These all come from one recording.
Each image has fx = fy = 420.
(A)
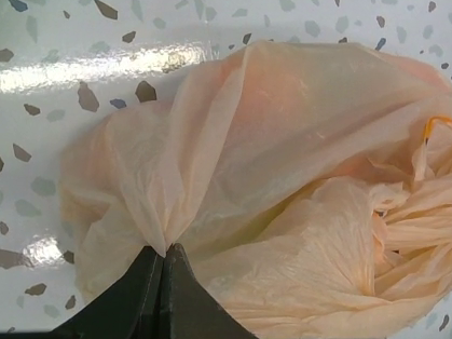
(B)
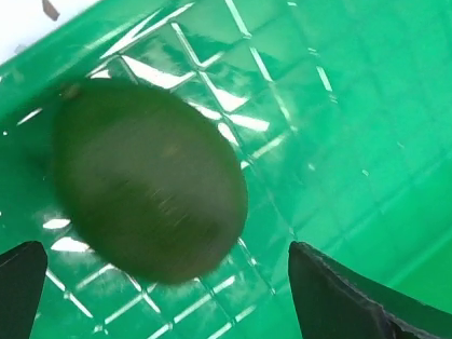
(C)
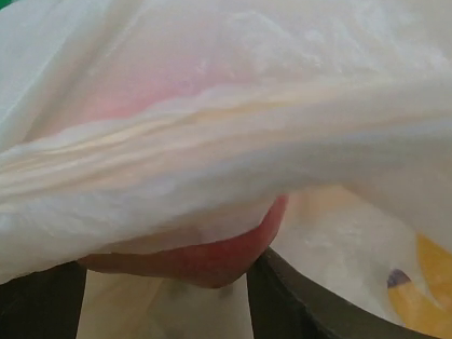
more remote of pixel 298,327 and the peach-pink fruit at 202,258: peach-pink fruit at 202,258
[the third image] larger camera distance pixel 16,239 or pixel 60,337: pixel 60,337
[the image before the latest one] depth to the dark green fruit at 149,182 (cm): 14.0
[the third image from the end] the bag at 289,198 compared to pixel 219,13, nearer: bag at 289,198
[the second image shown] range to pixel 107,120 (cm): 13.7
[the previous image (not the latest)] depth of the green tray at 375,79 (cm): 23.3
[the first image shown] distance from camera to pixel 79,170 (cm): 25.9
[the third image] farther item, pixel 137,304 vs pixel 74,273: pixel 137,304
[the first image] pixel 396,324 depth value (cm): 18.1
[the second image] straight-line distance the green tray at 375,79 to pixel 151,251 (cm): 15.8
